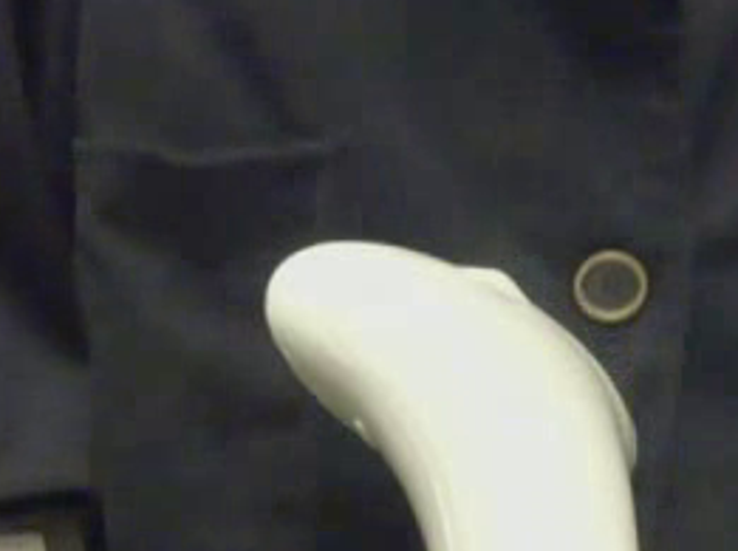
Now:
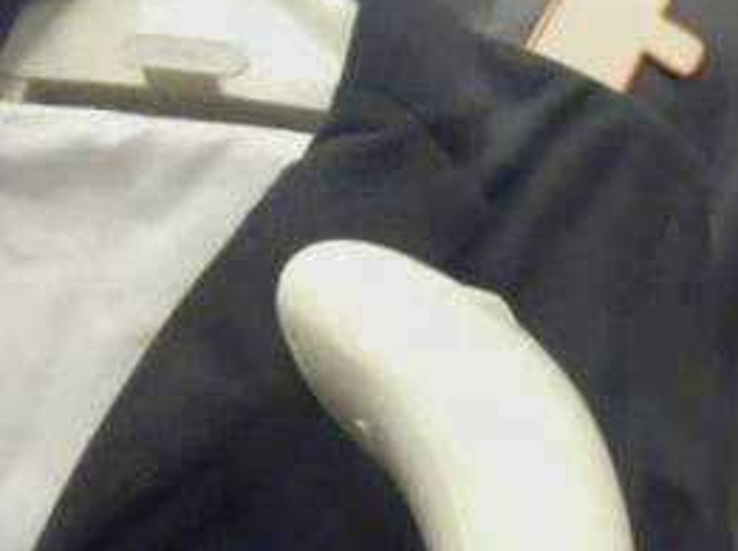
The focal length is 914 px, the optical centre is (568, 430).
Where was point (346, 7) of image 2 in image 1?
out of view
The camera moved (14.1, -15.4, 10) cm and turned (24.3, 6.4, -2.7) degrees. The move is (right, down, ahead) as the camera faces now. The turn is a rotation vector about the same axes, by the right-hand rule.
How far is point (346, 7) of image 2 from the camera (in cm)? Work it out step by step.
Same point in image 1: out of view, so can't triangulate
Estimated depth: about 29.4 cm
